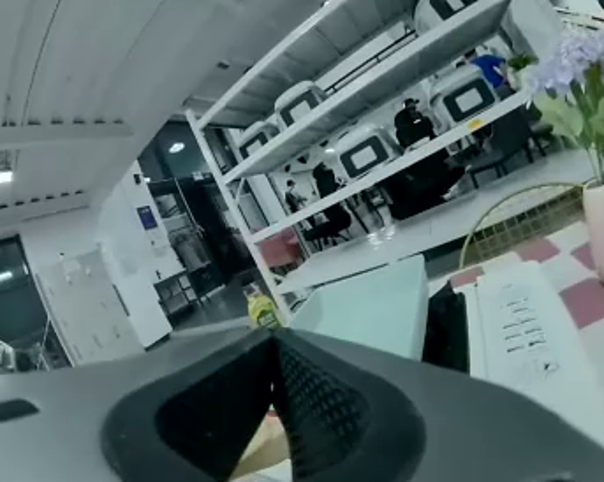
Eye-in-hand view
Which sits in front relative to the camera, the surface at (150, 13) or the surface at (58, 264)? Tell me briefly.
The surface at (150, 13), I think.
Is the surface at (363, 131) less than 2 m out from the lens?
yes
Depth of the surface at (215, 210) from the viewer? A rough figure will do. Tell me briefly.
Around 6.1 m.
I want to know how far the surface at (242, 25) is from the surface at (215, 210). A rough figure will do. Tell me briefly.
roughly 4.7 m
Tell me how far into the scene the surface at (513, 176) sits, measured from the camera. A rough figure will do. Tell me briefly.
Depth: 1.3 m.
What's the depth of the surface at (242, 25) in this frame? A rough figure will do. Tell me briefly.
Looks like 1.8 m.
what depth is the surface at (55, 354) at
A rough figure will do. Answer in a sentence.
The camera is 2.7 m from the surface at (55, 354).
